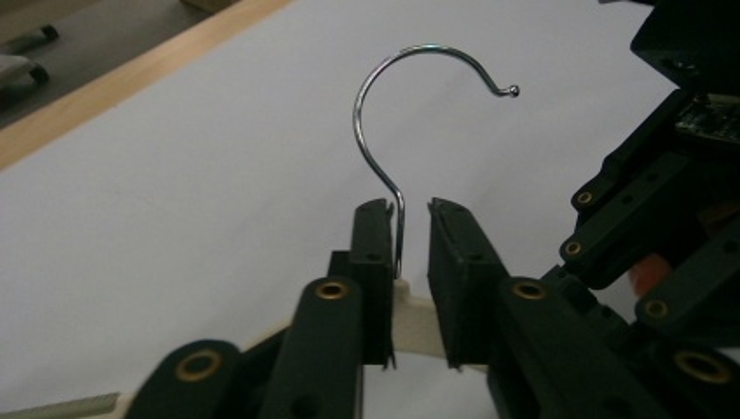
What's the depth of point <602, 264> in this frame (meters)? I'd estimate 0.132 m.
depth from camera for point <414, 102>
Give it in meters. Close to 0.305 m.
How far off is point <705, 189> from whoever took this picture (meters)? The depth is 0.124 m.
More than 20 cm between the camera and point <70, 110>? yep
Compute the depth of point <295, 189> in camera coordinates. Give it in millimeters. Roughly 260 mm.
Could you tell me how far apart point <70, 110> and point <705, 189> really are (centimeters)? My estimate is 47.4 cm.
